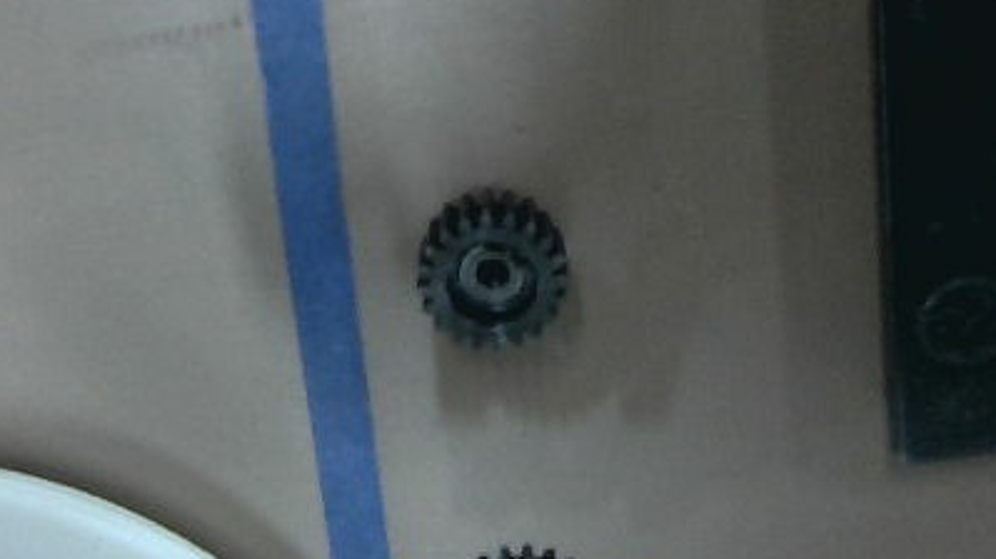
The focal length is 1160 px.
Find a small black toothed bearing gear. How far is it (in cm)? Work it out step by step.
Location: (490, 265)
Endpoints: (493, 190), (493, 345)
Size in pixels = 345 - 190 = 155 px
Real size ≈ 2.2 cm
Distance from the camera = focal length × real size / size in pixels = 1160 × 2.2 / 155 = 16.5 cm
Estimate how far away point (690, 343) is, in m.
0.18
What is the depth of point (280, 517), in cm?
19.3
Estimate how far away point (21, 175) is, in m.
0.17
